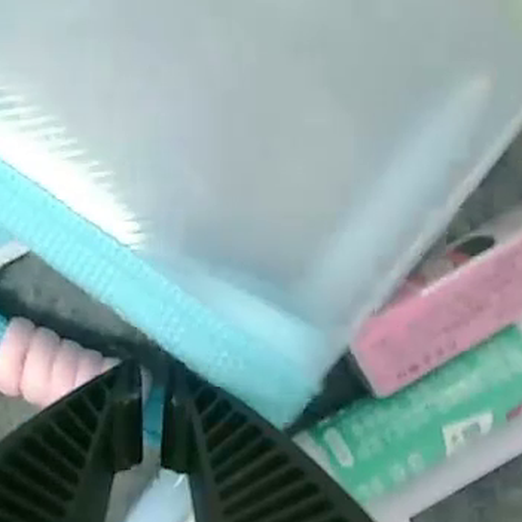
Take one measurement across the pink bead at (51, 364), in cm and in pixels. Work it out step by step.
Physical size ≈ 1.6 cm
Endpoints: (34, 403), (63, 339)
Apparent size = √((63 - 34)² + (403 - 339)²) = 70 px
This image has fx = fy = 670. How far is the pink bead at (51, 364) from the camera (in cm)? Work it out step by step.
Distance = focal length · physical size / apparent size = 670 · 1.6 / 70 = 15.3 cm
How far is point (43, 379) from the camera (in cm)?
15.6
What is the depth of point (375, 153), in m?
0.15
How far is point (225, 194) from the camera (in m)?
0.15
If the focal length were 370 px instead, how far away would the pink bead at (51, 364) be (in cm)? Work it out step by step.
Distance = focal length · physical size / apparent size = 370 · 1.6 / 70 = 8.5 cm
